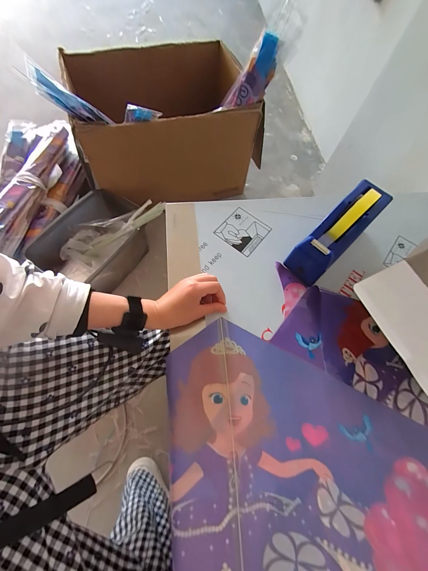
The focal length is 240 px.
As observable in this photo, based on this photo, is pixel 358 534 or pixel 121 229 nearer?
pixel 358 534

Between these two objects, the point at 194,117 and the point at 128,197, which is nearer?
the point at 194,117

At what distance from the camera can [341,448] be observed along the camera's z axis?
0.362 m

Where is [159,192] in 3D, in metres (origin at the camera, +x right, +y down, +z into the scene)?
(-0.189, -0.323, 0.831)

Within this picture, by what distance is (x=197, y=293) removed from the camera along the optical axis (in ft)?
1.252

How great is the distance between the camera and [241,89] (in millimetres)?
726

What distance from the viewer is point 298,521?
1.063 feet

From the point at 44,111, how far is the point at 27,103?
11.3cm

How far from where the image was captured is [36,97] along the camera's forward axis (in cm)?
140.8

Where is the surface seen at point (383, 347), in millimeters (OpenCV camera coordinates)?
(303, 110, 428)

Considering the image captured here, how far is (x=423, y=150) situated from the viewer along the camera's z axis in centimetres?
96.0

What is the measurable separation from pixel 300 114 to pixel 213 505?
1623 mm

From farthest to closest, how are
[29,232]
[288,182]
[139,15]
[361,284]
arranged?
[139,15] > [288,182] > [29,232] > [361,284]

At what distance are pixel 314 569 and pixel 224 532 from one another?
0.396 ft

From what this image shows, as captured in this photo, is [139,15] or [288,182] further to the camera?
[139,15]

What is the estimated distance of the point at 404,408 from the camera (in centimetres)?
39.0

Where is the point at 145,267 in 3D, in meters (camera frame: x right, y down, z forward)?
(-0.279, -0.073, 0.974)

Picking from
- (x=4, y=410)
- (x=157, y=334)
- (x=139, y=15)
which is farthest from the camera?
(x=139, y=15)

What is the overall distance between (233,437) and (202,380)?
0.304 feet

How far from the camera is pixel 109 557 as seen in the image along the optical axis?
0.364 meters

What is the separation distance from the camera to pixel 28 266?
12.08 inches

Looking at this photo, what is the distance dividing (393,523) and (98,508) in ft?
2.272

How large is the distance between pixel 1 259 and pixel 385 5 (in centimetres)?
162.8
